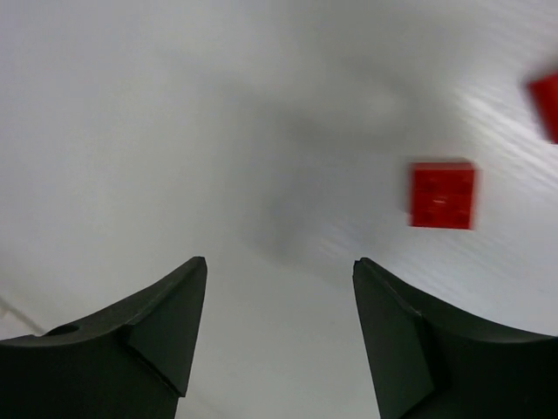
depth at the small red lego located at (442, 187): 170 mm.
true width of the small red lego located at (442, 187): 29 mm.
